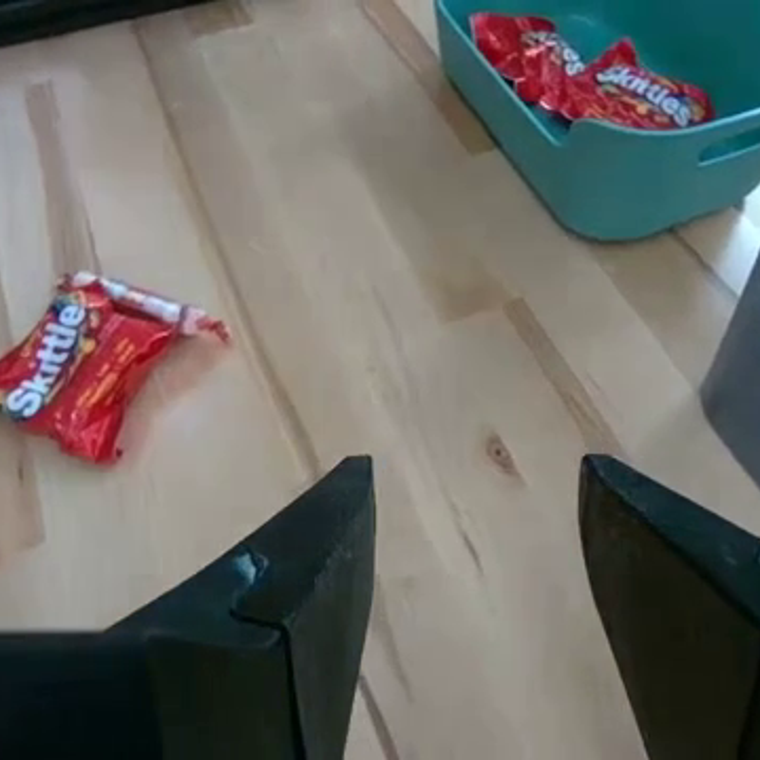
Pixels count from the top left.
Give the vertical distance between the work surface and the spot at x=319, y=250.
0.000 meters

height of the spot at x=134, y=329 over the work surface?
0.016 meters

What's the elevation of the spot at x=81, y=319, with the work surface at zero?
0.021 meters

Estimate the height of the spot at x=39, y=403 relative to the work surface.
0.015 meters

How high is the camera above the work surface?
0.252 meters

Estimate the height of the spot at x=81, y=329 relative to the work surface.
0.020 meters

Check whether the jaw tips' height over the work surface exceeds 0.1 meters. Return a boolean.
true

